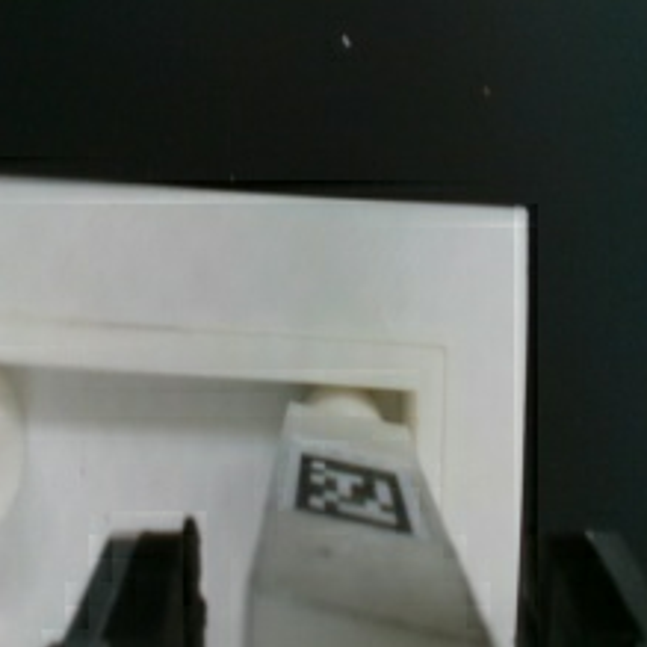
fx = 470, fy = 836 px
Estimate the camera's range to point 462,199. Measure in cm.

It's 14.3 cm away.

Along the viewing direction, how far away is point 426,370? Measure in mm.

Close to 116 mm.

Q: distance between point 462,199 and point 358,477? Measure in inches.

approx 2.9 in

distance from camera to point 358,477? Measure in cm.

Depth: 9.2 cm.

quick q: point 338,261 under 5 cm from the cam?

Nope

